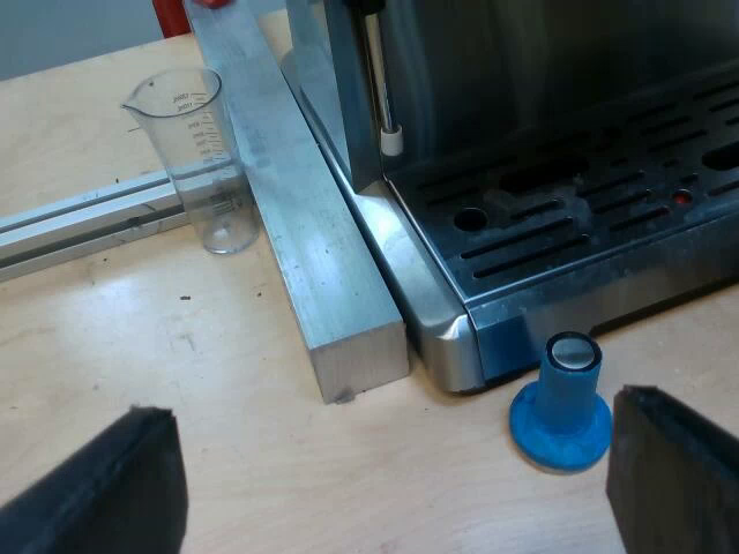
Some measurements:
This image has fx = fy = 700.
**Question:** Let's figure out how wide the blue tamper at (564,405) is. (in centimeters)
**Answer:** 5

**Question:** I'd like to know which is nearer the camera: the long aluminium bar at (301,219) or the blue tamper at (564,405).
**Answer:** blue tamper

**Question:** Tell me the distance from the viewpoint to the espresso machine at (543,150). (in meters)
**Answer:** 0.43

